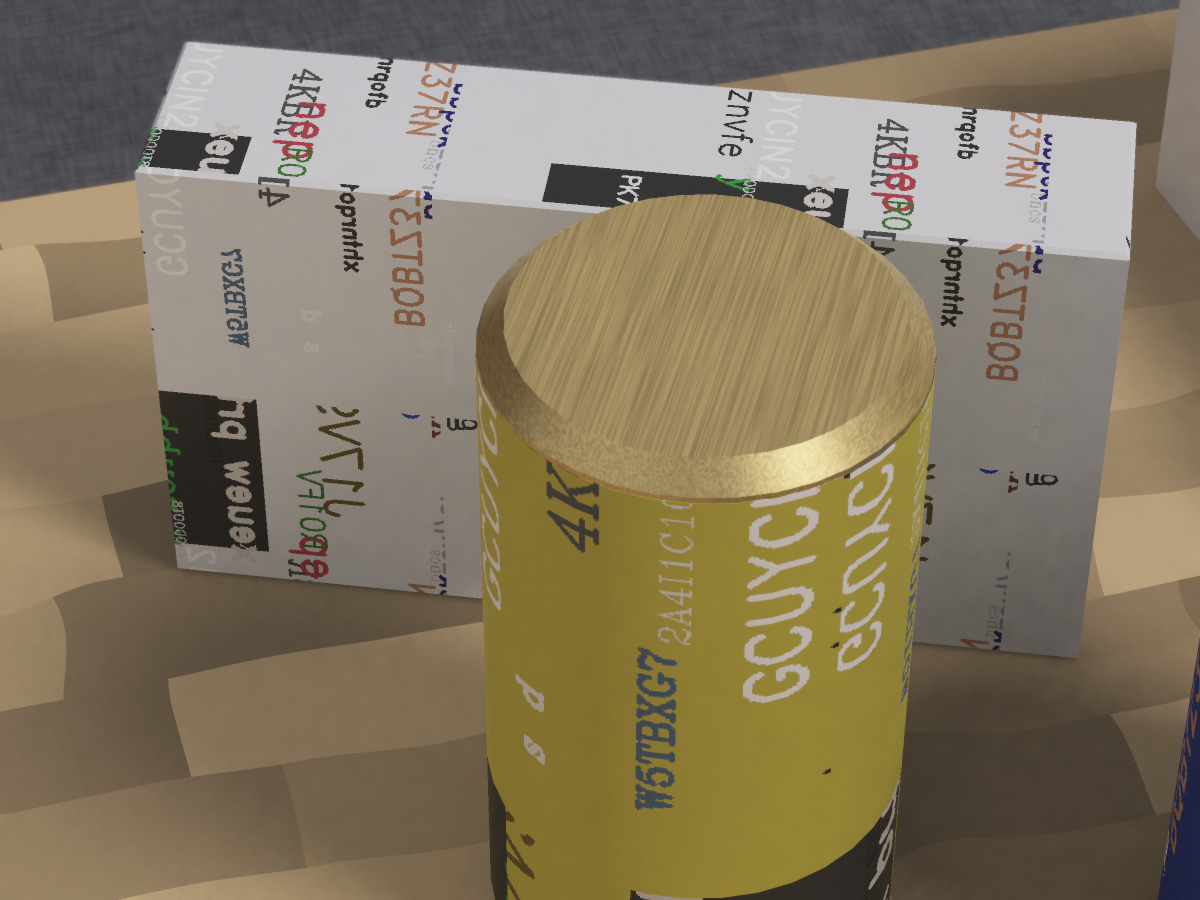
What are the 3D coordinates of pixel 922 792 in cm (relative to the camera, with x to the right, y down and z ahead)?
(5.5, 5.8, 60.9)

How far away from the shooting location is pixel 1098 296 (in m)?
0.576

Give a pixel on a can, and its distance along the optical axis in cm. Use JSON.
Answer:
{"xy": [699, 554], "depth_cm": 49.7}

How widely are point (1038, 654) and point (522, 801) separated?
12.2 cm

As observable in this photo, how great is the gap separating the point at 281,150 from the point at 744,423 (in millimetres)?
128

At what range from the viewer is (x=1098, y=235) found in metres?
0.574

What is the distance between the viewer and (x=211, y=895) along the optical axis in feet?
1.941

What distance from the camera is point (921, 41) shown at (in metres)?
2.100

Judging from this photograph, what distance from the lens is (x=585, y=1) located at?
2.129 meters

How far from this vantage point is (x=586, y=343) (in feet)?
1.666

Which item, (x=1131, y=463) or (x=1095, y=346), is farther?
(x=1131, y=463)

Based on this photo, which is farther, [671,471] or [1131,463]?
[1131,463]

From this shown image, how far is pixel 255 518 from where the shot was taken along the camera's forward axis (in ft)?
2.088

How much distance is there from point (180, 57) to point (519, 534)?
13.9 cm

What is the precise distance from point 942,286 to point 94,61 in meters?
1.557

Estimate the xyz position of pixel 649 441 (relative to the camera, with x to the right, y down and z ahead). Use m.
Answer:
(0.007, -0.001, 0.492)

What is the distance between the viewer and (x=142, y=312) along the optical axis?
2.303 ft

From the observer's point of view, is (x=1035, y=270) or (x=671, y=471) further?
(x=1035, y=270)
